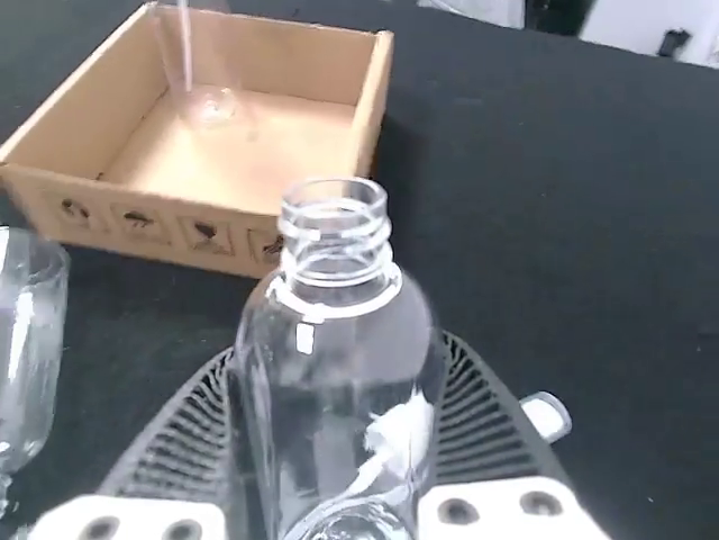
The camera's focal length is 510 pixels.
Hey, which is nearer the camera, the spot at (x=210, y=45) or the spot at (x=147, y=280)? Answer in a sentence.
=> Looking at the spot at (x=210, y=45) and the spot at (x=147, y=280), the camera sits closer to the spot at (x=147, y=280).
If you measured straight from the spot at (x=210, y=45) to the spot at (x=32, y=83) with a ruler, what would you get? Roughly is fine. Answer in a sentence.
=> Going straight from the spot at (x=210, y=45) to the spot at (x=32, y=83) covers 6 in.
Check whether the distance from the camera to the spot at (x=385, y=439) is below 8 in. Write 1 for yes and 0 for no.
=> 1
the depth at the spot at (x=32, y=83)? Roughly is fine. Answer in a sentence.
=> In camera coordinates, the spot at (x=32, y=83) has a depth of 14 in.
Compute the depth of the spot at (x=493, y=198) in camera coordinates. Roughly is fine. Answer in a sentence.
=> Along the camera's viewing axis, the spot at (x=493, y=198) is 11 in out.
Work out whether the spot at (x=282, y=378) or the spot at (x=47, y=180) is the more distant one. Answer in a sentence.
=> Comparing how far the spot at (x=282, y=378) and the spot at (x=47, y=180) are from the camera, the farther is the spot at (x=47, y=180).
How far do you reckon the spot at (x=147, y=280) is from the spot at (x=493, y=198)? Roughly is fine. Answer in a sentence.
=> The real-world distance between the spot at (x=147, y=280) and the spot at (x=493, y=198) is approximately 7 in.
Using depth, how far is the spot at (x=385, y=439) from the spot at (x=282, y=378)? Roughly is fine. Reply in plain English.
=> Straight-line distance, the spot at (x=385, y=439) to the spot at (x=282, y=378): 1 in.
